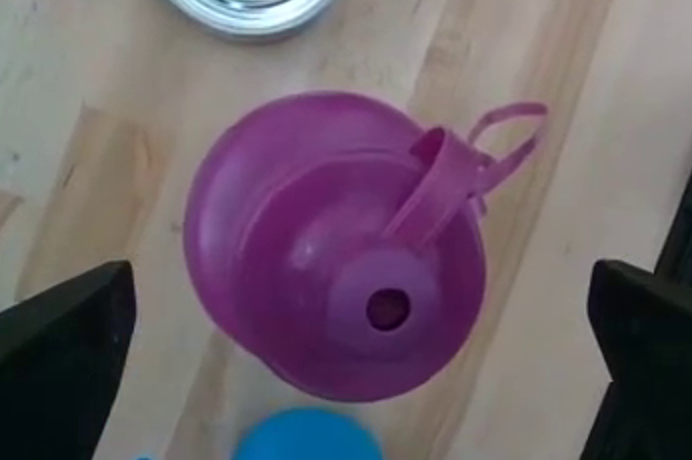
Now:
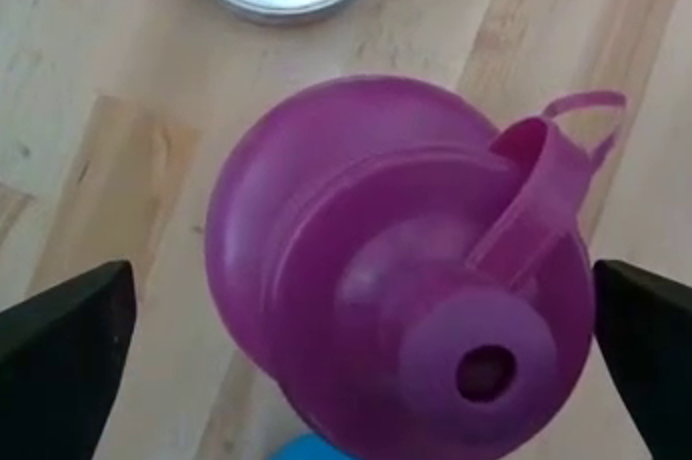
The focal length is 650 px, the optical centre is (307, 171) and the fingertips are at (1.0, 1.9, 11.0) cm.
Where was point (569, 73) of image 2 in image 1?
[509, 85]
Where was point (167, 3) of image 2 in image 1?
[146, 22]
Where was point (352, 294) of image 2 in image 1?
[298, 263]
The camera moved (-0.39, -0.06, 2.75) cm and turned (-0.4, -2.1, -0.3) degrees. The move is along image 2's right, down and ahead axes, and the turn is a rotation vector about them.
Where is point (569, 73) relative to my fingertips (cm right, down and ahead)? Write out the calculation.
Same point in image 1: (509, 85)
Lens distortion: small
With the camera's turn undone = (509, 85) rotated by (0.4, 2.1, 0.3) degrees = (536, 80)
Disparity in x = 536 - 569 = -33 px
Pixels from centre = 536 - 307 = 229 px
Depth = (focal length · move right - pixels from centre · move ahead) / disparity = (650 · (-0.39) - 229 · 2.75) / (-33) = (-253.5 - 629.75) / (-33) = -883.25 / (-33) = 26.8 cm
Right of the camera = (x - centre x) · depth / focal length = (569 - 307) · 26.8 / 650 = 10.8 cm
Down from the camera = (y - centre y) · depth / focal length = (73 - 171) · 26.8 / 650 = -4.0 cm
Offset = (right, down, depth) - fingertips = (10.8, -4.0, 26.8) - (1.0, 1.9, 11.0) = (9.8, -5.9, 15.8) cm
Between the fingers? no
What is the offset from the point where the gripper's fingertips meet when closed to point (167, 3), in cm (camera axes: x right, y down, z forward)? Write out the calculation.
Same point in image 1: (146, 22)
Lens distortion: small
With the camera's turn undone = (146, 22) rotated by (0.4, 2.1, 0.3) degrees = (172, 18)
Disparity in y = 18 - 3 = 15 px
Pixels from centre = 18 - 171 = -153 px
Depth = (focal length · move down - pixels from centre · move ahead) / disparity = (650 · (-0.06) - (-153) · 2.75) / 15 = (-39 - (-420.75)) / 15 = 381.75 / 15 = 25.4 cm
Right of the camera = (x - centre x) · depth / focal length = (167 - 307) · 25.4 / 650 = -5.5 cm
Down from the camera = (y - centre y) · depth / focal length = (3 - 171) · 25.4 / 650 = -6.6 cm
Offset = (right, down, depth) - fingertips = (-5.5, -6.6, 25.4) - (1.0, 1.9, 11.0) = (-6.5, -8.5, 14.4) cm
Between the fingers? no
